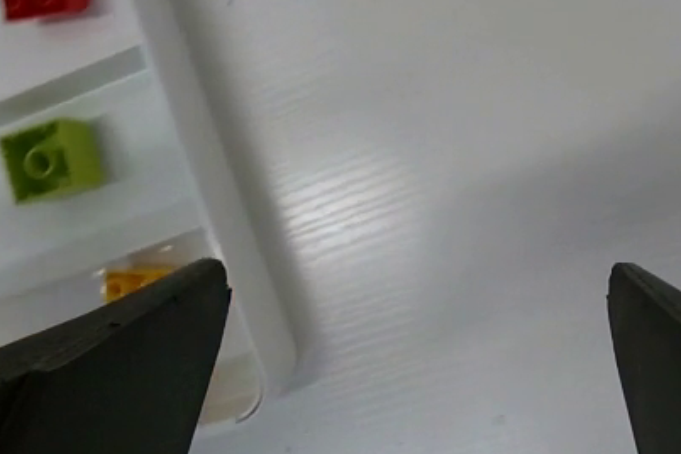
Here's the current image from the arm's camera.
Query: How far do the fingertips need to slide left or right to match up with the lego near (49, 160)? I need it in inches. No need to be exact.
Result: left 7 in
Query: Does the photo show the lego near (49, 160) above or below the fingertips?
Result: above
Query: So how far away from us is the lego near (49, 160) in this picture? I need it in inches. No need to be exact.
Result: 12 in
